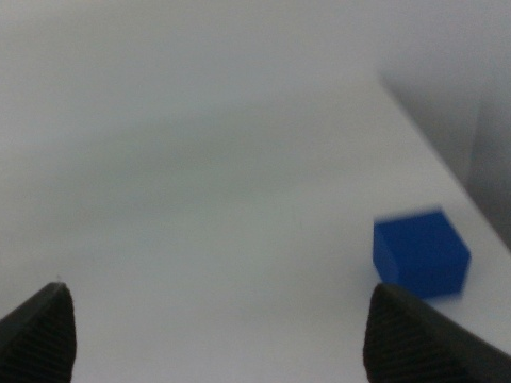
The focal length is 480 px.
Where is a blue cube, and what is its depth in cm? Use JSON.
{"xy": [422, 254], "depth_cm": 32.3}
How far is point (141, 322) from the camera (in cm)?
39.9
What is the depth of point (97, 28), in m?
0.580
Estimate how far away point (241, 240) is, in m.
0.441
